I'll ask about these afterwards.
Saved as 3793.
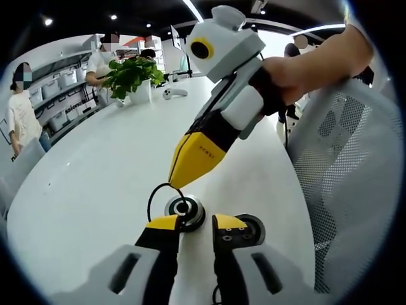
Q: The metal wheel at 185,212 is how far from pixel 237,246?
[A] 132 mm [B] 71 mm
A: [B]
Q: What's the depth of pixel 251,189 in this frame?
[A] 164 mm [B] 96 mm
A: [A]
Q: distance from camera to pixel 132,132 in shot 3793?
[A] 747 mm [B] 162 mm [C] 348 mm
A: [C]
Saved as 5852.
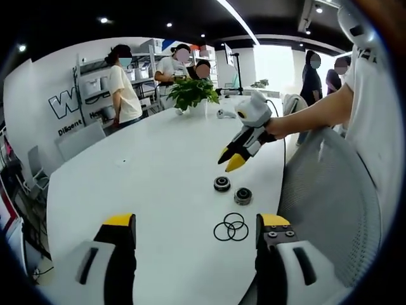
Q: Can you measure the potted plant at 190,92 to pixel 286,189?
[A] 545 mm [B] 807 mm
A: [B]
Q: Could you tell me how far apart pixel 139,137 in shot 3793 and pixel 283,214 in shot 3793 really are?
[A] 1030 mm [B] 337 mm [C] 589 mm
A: [B]
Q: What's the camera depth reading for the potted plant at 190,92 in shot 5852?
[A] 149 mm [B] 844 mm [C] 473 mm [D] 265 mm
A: [B]
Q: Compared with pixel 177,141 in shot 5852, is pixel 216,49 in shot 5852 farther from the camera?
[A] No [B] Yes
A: [B]
